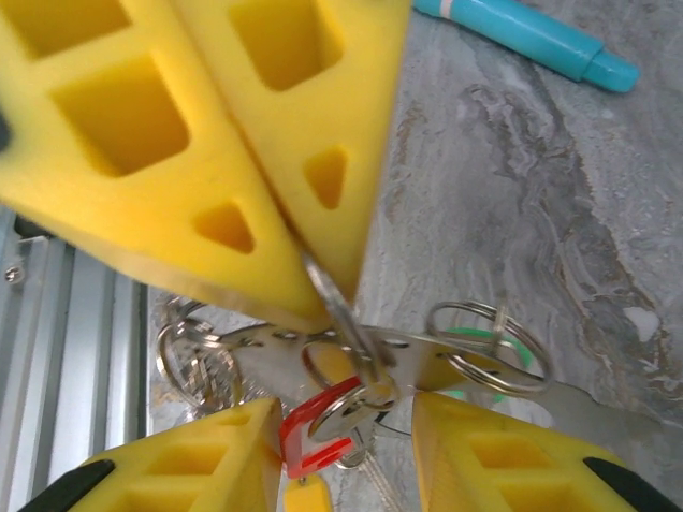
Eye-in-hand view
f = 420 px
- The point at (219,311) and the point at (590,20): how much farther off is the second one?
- 13.5 cm behind.
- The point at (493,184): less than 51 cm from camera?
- yes
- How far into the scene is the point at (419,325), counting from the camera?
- Depth: 25.2 cm.
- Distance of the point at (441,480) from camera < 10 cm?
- yes
